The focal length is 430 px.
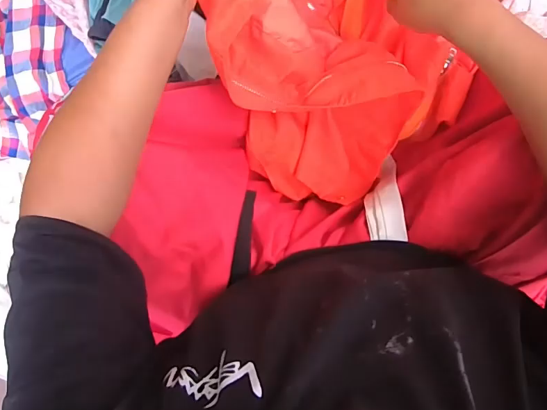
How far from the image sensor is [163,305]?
18.08 inches

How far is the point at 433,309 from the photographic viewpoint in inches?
12.24

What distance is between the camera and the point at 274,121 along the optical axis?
518mm

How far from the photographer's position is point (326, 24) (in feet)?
1.823

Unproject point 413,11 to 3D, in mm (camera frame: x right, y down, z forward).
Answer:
(134, -180, 359)

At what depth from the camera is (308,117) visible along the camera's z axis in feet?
1.751

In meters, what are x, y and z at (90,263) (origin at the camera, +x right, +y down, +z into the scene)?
(-0.147, 0.052, 0.322)

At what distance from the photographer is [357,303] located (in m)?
0.340

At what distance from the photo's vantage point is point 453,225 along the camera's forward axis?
0.422m

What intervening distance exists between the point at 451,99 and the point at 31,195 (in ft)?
1.584

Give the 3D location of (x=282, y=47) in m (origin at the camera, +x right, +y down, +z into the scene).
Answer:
(0.010, -0.180, 0.466)

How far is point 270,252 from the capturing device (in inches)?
18.18

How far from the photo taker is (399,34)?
49.4cm
